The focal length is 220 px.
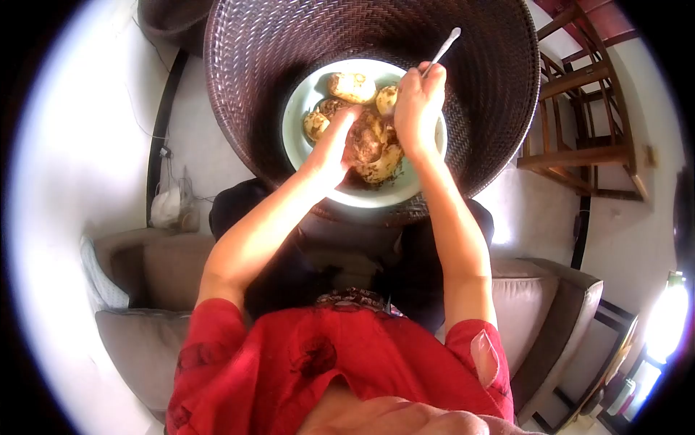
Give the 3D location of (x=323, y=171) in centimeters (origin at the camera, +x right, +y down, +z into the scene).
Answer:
(-4.0, -6.8, 29.1)

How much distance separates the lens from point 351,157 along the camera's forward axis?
29.1 cm

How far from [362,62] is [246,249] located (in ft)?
1.27

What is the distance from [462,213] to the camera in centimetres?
28.4

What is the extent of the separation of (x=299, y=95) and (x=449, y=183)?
0.944ft

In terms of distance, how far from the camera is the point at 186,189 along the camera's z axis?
760mm

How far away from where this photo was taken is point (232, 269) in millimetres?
274

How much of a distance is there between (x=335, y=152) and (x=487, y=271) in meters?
0.29

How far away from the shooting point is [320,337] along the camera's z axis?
0.872 ft

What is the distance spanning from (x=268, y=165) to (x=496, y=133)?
493 millimetres

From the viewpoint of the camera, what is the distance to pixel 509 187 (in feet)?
2.89

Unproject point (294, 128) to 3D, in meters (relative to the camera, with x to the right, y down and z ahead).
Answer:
(-0.100, -0.161, 0.351)

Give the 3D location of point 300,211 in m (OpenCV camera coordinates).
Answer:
(-0.075, -0.015, 0.310)

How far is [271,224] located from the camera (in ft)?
0.94

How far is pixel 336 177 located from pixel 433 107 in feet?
0.55

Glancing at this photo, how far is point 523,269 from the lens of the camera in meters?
0.62

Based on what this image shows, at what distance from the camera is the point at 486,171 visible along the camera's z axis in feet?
1.35
